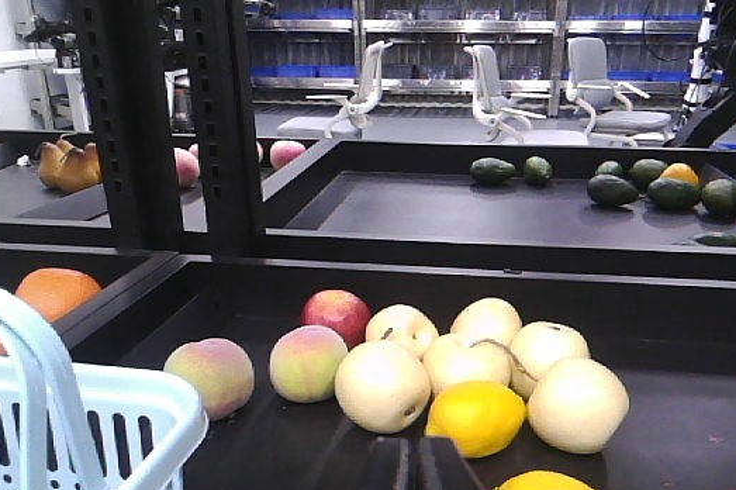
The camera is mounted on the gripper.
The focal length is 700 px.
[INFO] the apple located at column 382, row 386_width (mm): 83
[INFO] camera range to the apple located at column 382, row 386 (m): 0.600
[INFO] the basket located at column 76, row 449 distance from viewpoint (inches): 11.5
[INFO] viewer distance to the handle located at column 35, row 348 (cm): 27.1
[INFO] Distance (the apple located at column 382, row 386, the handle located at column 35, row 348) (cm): 35.4
